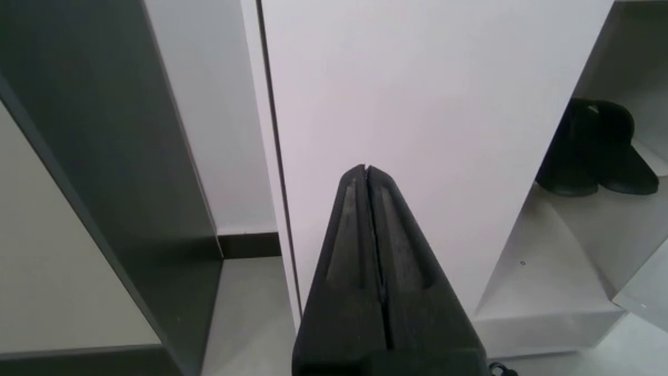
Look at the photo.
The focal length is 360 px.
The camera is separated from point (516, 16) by 28.6 cm.
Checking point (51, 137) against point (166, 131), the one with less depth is point (51, 137).
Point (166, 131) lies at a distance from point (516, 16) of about 51.3 cm.
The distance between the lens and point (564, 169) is 46.2 cm.
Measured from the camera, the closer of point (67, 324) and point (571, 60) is point (571, 60).
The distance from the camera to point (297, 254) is 47.5 cm.
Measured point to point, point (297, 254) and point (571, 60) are 36.0 cm apart.
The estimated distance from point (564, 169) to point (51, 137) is 57.2 cm.
